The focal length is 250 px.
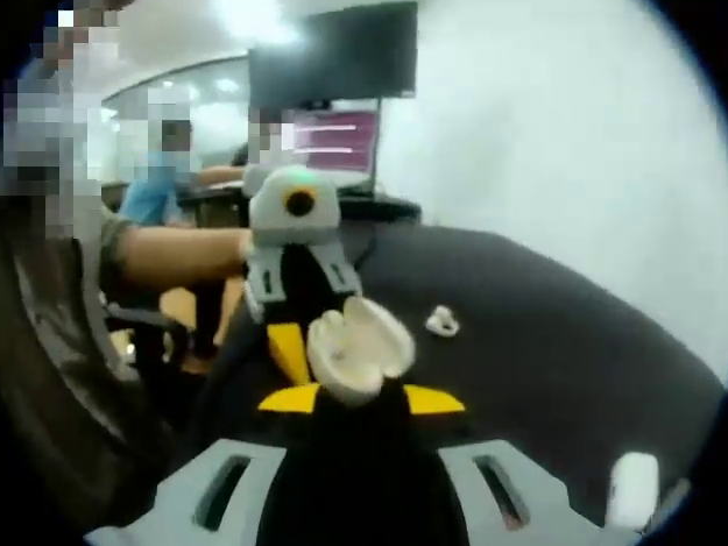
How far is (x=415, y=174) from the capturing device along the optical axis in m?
1.382

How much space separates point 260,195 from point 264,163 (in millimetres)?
35

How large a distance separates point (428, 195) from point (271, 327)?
1.259 metres

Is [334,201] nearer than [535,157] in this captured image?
Yes

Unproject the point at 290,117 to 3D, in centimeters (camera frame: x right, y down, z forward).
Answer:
(-26.0, -55.6, 72.1)

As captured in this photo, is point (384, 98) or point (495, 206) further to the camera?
point (495, 206)

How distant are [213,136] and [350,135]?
2.350 meters

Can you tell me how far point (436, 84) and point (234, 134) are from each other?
7.013 feet

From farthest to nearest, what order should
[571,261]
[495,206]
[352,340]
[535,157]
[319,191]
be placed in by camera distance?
[495,206] > [535,157] > [571,261] > [319,191] > [352,340]

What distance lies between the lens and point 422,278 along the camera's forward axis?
1.068 ft

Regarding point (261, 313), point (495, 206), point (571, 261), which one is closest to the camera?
point (261, 313)

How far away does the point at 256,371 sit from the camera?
0.477 ft

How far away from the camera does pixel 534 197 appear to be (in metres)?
0.580

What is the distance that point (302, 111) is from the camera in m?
0.702

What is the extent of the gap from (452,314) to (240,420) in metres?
0.210

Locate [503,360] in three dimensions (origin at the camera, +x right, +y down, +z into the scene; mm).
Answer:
(115, 72, 170)

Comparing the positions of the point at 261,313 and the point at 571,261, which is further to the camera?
the point at 571,261

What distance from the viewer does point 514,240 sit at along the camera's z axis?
0.688m

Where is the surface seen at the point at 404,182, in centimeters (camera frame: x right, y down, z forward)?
(27.0, -60.3, 154.2)

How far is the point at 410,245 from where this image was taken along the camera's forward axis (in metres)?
0.496

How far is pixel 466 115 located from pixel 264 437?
45.13 inches

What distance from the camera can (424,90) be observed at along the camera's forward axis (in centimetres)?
110.3

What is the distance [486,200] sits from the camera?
2.665ft
